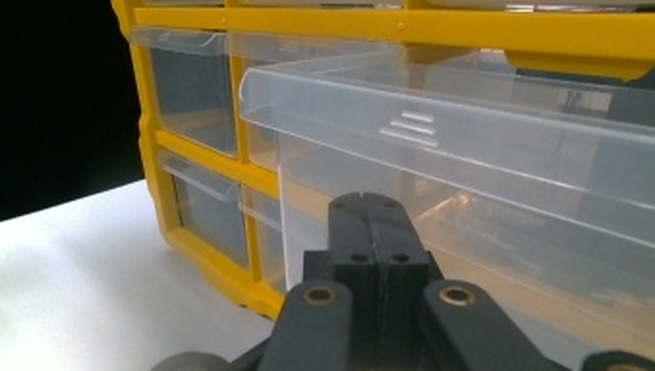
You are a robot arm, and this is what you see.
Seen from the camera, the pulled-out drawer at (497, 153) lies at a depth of 8.6cm.
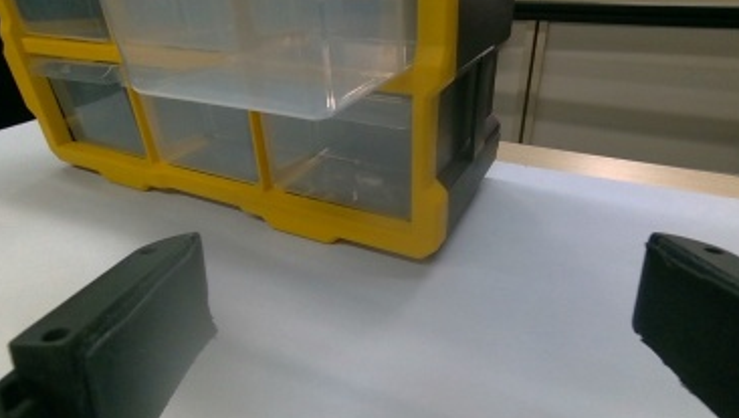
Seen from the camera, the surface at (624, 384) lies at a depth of 19.4cm.
